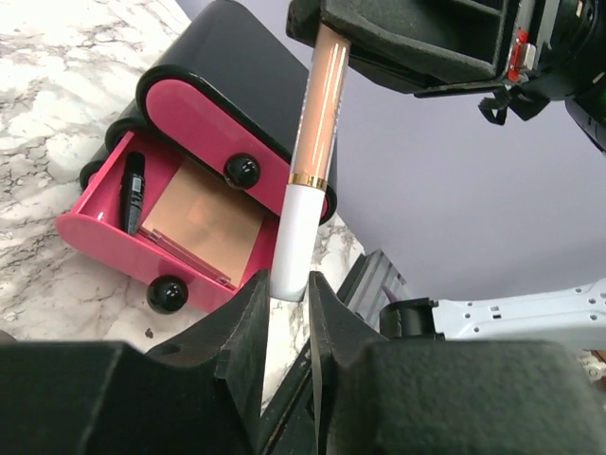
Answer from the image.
Depth comparison of the spot at pixel (415, 75) and the spot at pixel (116, 296): the farther is the spot at pixel (116, 296).
Taking depth into account, the spot at pixel (558, 50) and the spot at pixel (541, 100) are 59 mm apart.
The spot at pixel (224, 272) appears at a camera distance of 337 mm.
The distance of the spot at pixel (415, 75) from the spot at pixel (19, 194) is about 339 mm.
The camera is separated from the spot at pixel (320, 43) by 130 mm.
Between the spot at pixel (541, 100) and the spot at pixel (19, 194), the greater distance from the camera belongs to the spot at pixel (19, 194).
